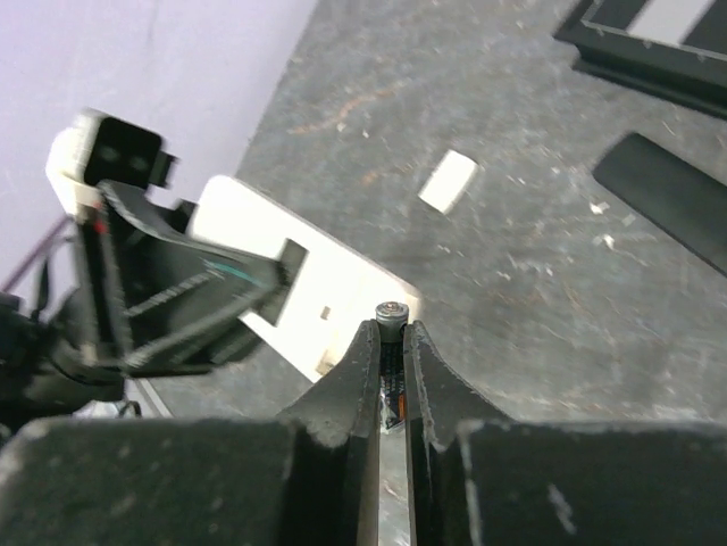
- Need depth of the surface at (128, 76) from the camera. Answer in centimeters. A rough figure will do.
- It's roughly 64 cm from the lens.
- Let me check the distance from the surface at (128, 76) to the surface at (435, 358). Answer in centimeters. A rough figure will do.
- ~67 cm
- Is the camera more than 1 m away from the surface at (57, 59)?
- no
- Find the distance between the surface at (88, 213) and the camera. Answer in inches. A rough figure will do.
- 10 in.
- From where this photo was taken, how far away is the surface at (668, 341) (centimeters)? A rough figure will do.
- Around 26 cm.
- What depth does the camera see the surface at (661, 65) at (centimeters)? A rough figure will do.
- The surface at (661, 65) sits about 28 cm away.
